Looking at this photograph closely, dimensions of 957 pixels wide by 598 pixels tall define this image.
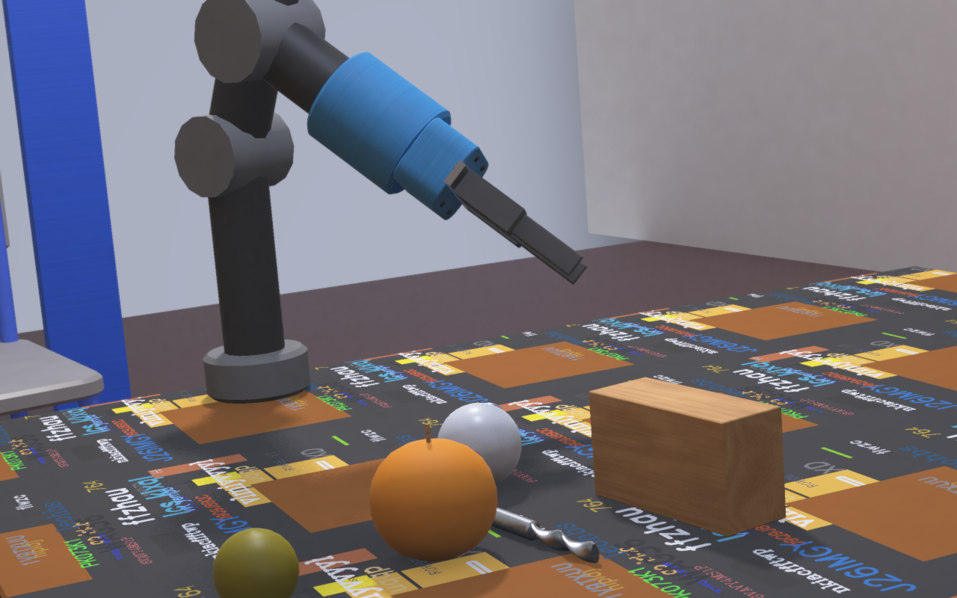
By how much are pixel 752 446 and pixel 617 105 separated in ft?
17.921

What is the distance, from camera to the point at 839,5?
517.5 cm

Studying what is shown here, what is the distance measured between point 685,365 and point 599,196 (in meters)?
5.213

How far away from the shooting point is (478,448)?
963 millimetres

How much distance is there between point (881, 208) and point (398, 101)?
4281 mm

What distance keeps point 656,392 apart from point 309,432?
31.8 centimetres

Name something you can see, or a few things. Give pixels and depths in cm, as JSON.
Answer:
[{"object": "block", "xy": [688, 454], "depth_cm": 88.1}]

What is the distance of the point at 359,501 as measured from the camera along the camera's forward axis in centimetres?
98.0

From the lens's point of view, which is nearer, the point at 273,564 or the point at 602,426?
the point at 273,564

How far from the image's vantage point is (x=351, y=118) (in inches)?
43.09

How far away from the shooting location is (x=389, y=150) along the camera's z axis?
1090 mm

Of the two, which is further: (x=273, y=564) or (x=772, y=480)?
(x=772, y=480)

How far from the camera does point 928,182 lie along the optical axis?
4972 millimetres

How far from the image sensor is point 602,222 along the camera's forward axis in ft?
21.195

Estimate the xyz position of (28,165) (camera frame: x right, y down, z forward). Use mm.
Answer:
(-955, -283, 3425)

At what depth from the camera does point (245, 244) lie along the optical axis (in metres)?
1.248

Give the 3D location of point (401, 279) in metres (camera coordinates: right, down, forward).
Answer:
(-0.273, -0.068, 5.759)

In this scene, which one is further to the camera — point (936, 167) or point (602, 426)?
point (936, 167)
